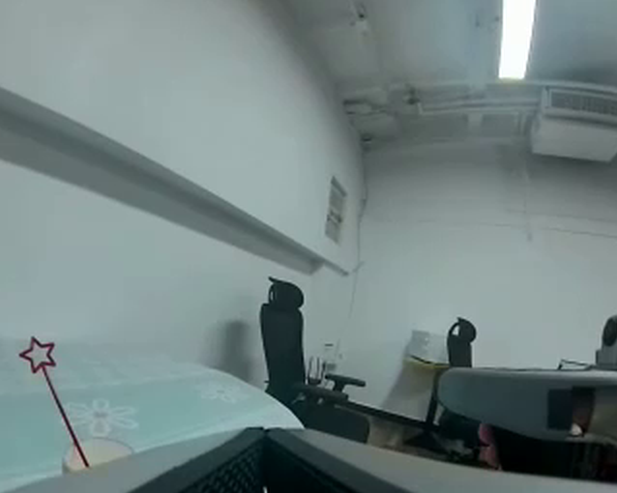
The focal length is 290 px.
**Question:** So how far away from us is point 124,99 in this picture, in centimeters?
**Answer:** About 87.1 centimeters

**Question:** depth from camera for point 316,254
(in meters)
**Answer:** About 2.401 meters

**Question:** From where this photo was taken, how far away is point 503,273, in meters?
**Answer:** About 2.669 meters

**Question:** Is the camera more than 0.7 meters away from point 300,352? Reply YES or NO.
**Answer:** YES

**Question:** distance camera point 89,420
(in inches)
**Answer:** About 15.3 inches

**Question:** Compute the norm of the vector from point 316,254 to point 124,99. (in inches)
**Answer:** About 70.2 inches

